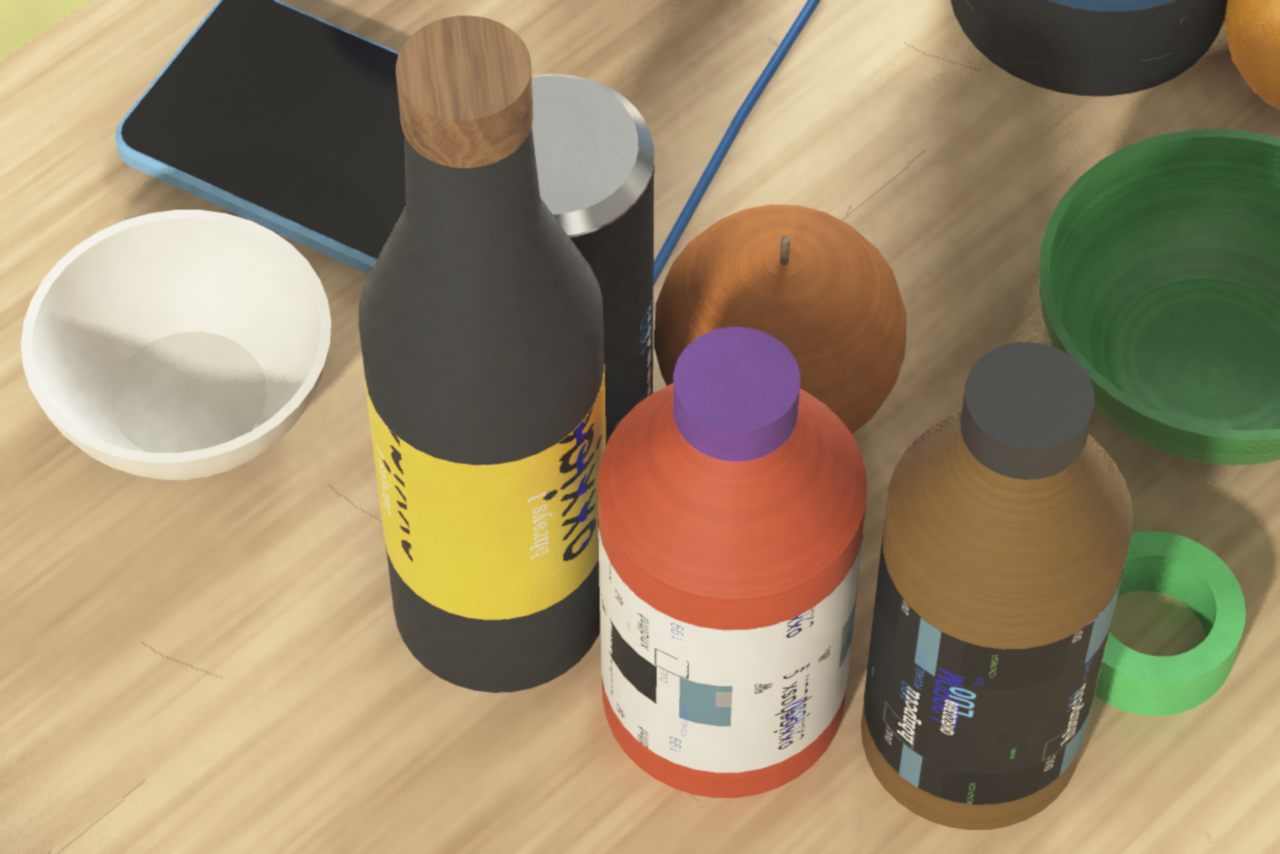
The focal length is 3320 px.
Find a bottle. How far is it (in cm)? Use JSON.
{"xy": [484, 379], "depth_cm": 79.0}
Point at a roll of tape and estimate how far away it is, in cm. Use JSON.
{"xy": [1208, 601], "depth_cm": 91.2}
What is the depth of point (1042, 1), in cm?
99.8
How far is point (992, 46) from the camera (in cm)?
102.9
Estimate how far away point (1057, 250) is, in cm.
95.1
